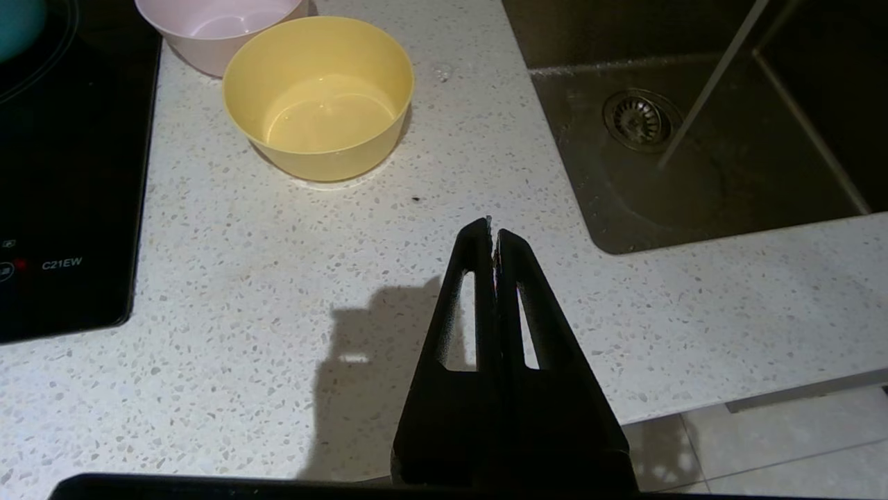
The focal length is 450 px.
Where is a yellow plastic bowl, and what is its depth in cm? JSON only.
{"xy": [318, 96], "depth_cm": 33.8}
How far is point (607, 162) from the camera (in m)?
0.627
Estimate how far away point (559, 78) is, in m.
0.683
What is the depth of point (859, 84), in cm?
59.8
